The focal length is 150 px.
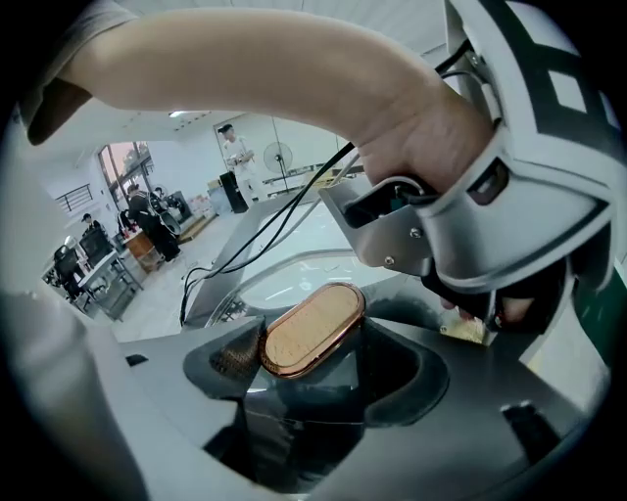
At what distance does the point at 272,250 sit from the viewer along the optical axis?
1.037 ft

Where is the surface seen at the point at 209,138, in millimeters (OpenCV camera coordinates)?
(-2942, -3093, 3091)

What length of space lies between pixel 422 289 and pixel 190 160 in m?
5.48

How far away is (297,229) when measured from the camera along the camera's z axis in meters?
0.38

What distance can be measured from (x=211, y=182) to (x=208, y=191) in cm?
28.0

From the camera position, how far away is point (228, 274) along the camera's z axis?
26.7 cm

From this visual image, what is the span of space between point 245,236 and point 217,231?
3.18 m

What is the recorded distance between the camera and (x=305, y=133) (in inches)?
142.83

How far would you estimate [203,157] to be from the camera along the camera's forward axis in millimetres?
3290

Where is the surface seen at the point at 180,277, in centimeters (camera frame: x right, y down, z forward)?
(-203.2, 45.7, 179.9)

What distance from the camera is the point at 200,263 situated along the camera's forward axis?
2002 millimetres

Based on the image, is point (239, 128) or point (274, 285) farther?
point (239, 128)

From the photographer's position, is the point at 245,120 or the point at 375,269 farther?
the point at 245,120

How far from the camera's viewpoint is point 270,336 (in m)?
0.06

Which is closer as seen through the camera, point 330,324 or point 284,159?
point 330,324

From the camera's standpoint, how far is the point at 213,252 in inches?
85.84

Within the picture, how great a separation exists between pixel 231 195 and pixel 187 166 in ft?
6.45

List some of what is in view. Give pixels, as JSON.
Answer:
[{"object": "glass pot lid", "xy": [295, 277]}]
